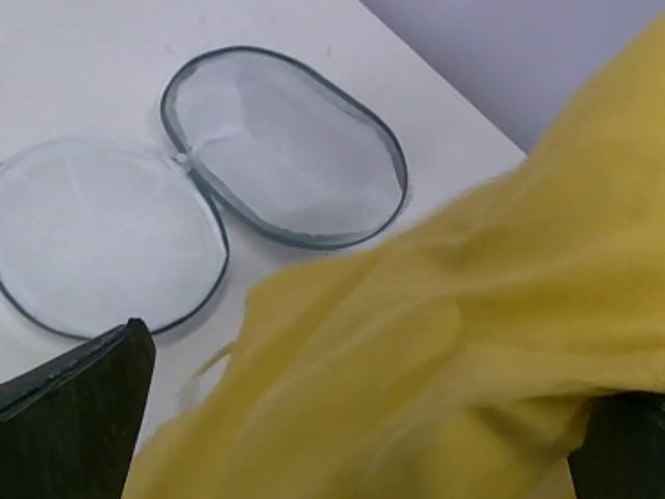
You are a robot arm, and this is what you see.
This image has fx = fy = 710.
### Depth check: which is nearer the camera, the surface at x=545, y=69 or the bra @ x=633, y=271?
the bra @ x=633, y=271

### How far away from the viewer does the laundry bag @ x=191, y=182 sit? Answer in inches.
22 inches

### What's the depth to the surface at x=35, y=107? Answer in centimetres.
54 centimetres

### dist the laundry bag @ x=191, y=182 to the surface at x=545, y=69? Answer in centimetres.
46 centimetres

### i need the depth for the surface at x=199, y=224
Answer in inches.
21 inches

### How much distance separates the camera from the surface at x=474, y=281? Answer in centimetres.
13 centimetres

